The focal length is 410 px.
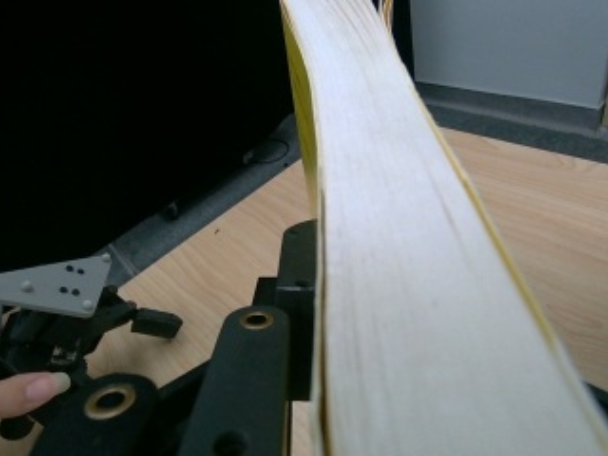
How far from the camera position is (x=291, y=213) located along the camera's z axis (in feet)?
1.570

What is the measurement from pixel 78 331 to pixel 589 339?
0.354 metres

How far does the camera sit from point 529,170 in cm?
42.2

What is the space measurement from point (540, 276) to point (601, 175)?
14.5 centimetres

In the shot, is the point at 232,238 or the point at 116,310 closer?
the point at 116,310

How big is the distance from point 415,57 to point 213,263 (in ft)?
4.951

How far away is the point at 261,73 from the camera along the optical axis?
1.517 meters

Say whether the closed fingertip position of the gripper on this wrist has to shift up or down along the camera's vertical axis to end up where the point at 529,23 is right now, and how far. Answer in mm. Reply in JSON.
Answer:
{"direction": "up", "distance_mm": 667}

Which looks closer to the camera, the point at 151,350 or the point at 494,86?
the point at 151,350

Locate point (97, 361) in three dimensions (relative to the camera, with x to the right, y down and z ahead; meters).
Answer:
(-0.195, 0.127, 0.393)

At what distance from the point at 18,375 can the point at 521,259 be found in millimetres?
378

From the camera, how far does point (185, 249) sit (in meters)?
0.487

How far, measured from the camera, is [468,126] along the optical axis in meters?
1.558

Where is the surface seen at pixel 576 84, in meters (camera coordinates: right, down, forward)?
(0.900, -0.474, 1.330)

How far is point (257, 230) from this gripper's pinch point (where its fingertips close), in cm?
36.7

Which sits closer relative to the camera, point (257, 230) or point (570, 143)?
point (257, 230)

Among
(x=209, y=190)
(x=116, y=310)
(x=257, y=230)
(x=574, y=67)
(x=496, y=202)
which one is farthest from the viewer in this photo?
(x=209, y=190)

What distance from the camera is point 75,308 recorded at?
0.869 feet

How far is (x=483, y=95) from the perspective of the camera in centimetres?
156.4

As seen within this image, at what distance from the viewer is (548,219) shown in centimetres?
36.6

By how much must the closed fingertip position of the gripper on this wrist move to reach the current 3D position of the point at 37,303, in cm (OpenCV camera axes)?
(-17.3, 3.9, 14.0)

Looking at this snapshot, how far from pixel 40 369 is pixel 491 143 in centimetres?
47.8

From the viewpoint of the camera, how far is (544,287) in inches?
12.48

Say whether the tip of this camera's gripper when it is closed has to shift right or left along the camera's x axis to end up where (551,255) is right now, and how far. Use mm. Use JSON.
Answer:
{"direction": "right", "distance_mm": 195}

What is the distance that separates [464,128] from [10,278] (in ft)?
5.181

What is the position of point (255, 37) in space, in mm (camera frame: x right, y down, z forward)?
(-167, -662, 1430)

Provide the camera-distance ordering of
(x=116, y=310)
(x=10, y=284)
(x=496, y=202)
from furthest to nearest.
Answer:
(x=496, y=202) > (x=116, y=310) > (x=10, y=284)
